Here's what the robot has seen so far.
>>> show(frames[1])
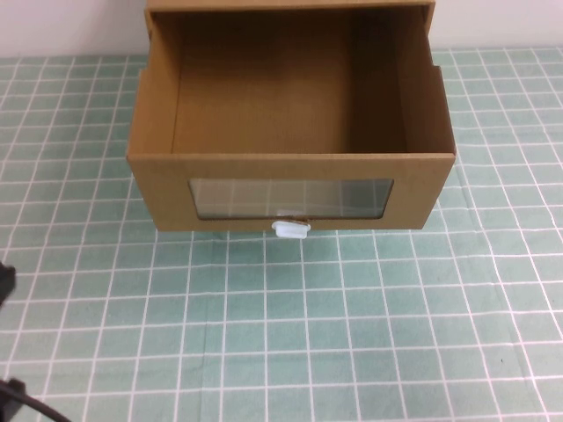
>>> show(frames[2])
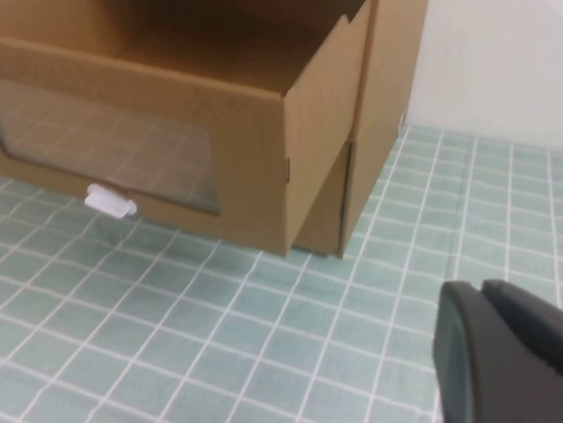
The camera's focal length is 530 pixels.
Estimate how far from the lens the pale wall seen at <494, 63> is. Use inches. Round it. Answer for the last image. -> 28
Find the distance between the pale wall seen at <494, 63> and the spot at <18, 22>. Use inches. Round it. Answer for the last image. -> 23
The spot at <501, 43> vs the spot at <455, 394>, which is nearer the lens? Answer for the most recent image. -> spot at <455, 394>
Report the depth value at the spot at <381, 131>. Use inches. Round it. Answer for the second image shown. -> 23
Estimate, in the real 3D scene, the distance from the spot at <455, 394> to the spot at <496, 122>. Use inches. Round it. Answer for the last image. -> 31
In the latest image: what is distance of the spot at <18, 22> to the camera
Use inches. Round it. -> 17
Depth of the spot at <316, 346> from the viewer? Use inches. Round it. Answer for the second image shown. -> 18
